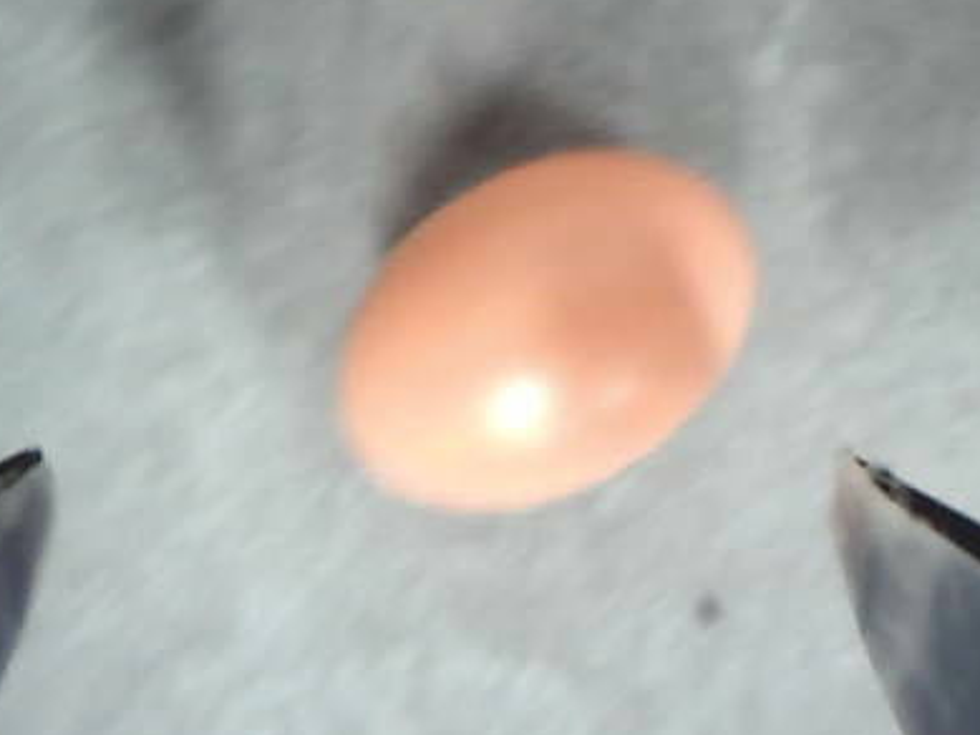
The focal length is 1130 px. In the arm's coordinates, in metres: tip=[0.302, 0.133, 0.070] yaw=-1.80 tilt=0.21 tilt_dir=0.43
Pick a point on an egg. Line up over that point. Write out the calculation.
Egg: at (555, 318)
Where the gripper would land: (495, 464)
Error right in the image ~ 0.007 m
Error up in the image ~ 0.020 m
Image right, in the arm's axes = (cos(yaw), sin(yaw)) = (cos(-1.80), sin(-1.80)) = (-0.227, -0.974)
Image up, in the arm's axes = (-sin(yaw), cos(yaw)) = (0.974, -0.227)
Move = error right * image right + error up * image up = 0.007 * (-0.227, -0.974) + 0.020 * (0.974, -0.227) = (0.018, -0.011) m
New position = tip + move = (0.302, 0.133) + (0.018, -0.011) = (0.320, 0.122) m
Distance to move = sqrt(0.018**2 + (-0.011)**2) = 0.021 m
Lined up before the move (within 0.02 m)? 0.021 >= 0.02, so no
